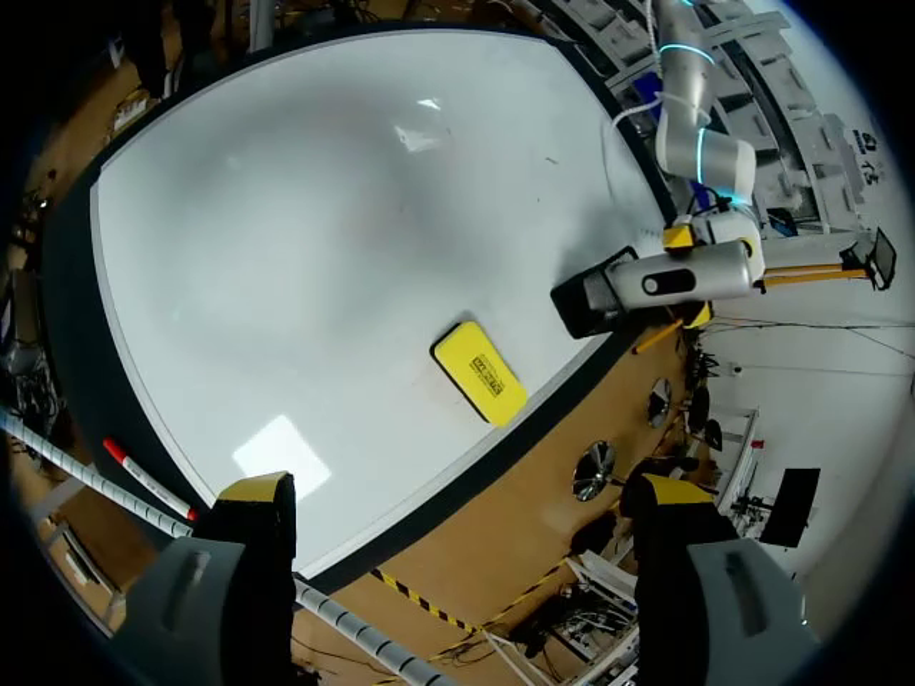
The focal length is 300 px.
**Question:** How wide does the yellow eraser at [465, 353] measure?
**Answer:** 5.3 centimeters wide.

